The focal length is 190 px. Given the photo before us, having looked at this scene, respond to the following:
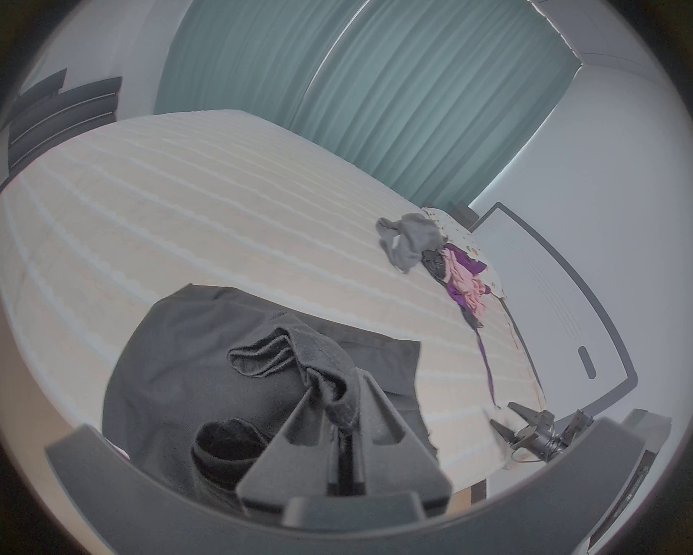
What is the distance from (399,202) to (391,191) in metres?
0.177

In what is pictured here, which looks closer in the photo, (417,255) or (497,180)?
(417,255)

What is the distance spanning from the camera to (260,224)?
12.56 inches

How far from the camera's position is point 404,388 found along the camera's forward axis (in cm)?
23.6

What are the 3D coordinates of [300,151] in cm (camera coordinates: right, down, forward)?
(-21.0, -58.0, 74.9)

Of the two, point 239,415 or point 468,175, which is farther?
point 468,175

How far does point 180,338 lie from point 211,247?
0.153m

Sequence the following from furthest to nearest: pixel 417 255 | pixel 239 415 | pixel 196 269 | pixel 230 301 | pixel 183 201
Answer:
pixel 417 255 > pixel 183 201 > pixel 196 269 > pixel 230 301 > pixel 239 415

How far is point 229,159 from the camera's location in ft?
1.343

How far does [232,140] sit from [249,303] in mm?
670

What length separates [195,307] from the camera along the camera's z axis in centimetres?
15.4

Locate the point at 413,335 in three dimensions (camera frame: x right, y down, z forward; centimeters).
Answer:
(13.1, 11.0, 34.4)

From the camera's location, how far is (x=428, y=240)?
1.670 feet

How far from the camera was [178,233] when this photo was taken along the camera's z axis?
21.5 cm

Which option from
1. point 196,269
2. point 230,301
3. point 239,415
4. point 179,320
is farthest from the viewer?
point 196,269

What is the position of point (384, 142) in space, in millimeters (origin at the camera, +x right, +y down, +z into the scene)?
(310, -1075, 1265)

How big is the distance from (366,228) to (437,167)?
1332 millimetres

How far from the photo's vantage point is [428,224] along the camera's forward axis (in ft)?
1.682

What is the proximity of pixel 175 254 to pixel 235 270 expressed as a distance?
89mm

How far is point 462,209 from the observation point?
1.462 meters

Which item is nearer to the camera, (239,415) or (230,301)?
(239,415)

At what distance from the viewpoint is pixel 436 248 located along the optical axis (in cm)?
61.7

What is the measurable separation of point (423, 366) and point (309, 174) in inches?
25.59
